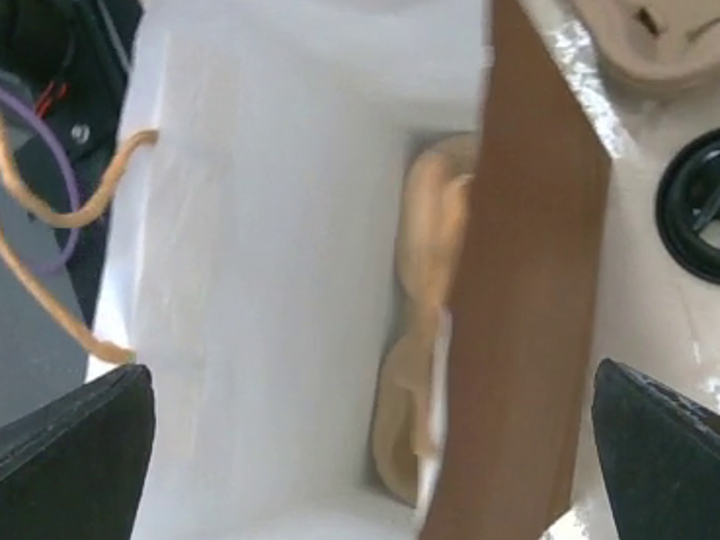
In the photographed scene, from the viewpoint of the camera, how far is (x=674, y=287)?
426 millimetres

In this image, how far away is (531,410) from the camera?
0.30 m

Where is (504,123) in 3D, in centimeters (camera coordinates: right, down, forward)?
(4.1, -4.1, 21.8)

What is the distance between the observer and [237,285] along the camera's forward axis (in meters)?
0.31

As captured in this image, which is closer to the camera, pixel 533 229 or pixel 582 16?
pixel 533 229

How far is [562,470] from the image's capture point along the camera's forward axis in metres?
0.40

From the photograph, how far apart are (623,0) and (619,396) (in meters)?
0.34

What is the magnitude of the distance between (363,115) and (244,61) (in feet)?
0.37

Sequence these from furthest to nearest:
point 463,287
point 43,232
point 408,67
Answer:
point 43,232 → point 408,67 → point 463,287

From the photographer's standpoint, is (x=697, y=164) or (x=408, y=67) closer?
(x=408, y=67)

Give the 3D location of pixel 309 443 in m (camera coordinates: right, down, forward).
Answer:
(-0.025, 0.086, 0.381)

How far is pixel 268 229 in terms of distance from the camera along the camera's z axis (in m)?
0.33

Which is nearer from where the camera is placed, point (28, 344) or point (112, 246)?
point (112, 246)

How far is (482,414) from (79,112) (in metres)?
0.50

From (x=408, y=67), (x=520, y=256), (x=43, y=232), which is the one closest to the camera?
(x=520, y=256)

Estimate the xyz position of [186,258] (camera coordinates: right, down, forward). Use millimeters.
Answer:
(-63, -4, 279)

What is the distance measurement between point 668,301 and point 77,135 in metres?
0.46

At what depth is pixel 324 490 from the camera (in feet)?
1.31

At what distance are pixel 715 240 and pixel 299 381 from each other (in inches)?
9.34

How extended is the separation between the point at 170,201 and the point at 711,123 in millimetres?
312

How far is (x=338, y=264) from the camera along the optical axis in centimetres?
39.5

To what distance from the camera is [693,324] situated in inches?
16.51

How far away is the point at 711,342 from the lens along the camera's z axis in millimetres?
414
